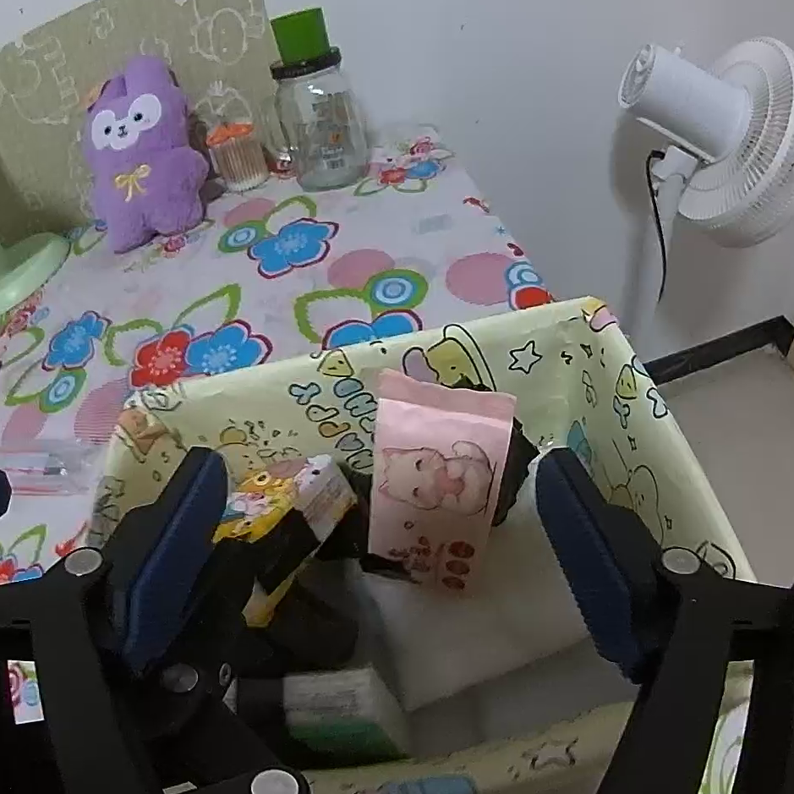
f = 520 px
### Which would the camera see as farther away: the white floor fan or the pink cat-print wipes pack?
The white floor fan.

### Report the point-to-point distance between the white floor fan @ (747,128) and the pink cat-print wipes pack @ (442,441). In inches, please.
23.5 in.

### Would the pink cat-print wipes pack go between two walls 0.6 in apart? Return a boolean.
False

